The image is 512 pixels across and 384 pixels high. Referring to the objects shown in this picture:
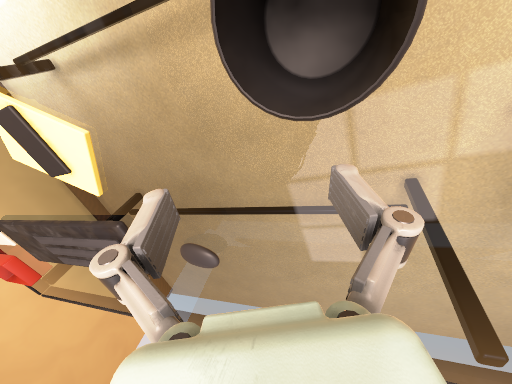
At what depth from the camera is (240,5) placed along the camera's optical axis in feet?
0.456

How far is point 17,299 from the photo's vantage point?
136.3 centimetres

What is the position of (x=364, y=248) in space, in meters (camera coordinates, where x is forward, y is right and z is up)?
(0.106, 0.052, -0.027)

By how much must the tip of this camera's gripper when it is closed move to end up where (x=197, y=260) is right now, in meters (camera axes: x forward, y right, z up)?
(0.291, -0.111, -0.132)

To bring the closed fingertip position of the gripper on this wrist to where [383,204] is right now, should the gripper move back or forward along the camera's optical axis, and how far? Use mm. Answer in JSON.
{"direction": "back", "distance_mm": 38}

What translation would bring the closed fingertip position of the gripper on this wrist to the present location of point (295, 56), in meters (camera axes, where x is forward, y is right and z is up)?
(0.067, 0.039, 0.125)

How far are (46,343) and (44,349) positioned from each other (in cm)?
3.4

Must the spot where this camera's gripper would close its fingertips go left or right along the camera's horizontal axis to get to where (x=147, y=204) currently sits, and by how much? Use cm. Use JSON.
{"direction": "left", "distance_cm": 5.5}

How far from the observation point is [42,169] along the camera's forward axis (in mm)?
411

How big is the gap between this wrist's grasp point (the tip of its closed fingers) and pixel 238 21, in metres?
0.110

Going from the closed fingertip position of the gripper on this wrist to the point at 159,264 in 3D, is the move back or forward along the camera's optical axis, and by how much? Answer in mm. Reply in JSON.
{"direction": "back", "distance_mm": 27}

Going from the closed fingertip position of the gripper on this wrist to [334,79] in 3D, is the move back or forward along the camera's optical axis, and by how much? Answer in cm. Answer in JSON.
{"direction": "forward", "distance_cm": 4.8}

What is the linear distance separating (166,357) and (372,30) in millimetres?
239

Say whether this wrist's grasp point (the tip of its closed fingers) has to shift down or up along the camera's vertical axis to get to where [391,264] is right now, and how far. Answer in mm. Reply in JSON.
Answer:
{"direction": "down", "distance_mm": 27}

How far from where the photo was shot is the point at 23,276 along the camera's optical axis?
855mm

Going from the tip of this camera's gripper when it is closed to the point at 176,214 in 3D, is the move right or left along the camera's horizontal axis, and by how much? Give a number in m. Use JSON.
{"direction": "left", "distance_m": 0.047}

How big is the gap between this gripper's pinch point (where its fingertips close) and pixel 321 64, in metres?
0.148

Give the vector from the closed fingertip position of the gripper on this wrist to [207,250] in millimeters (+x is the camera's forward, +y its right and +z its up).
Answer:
(283, -90, -111)

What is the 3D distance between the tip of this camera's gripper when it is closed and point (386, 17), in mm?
147

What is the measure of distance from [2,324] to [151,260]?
79.57 inches
